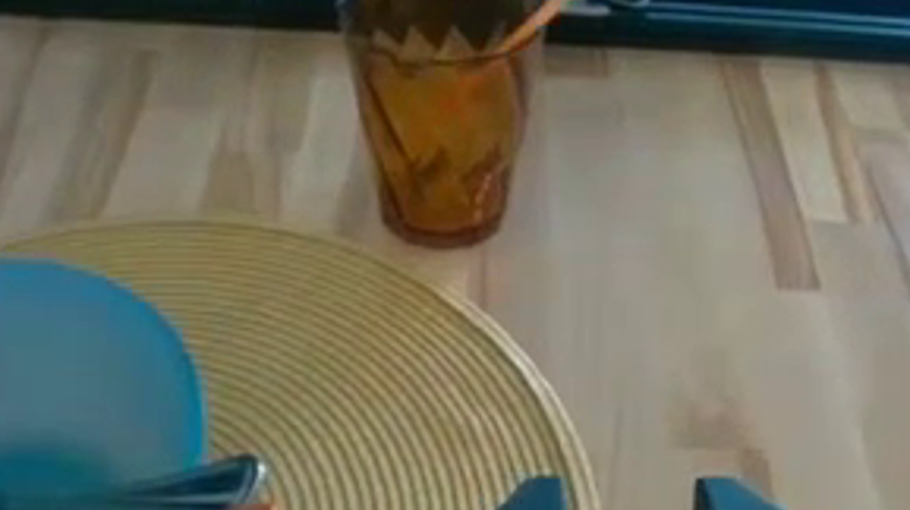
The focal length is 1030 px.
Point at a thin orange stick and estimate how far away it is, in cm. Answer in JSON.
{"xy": [555, 4], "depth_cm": 42.9}
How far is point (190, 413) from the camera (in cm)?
33.9
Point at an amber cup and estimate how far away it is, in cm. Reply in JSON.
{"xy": [429, 7], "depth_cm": 45.6}
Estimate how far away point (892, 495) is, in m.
0.422
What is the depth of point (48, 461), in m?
0.388
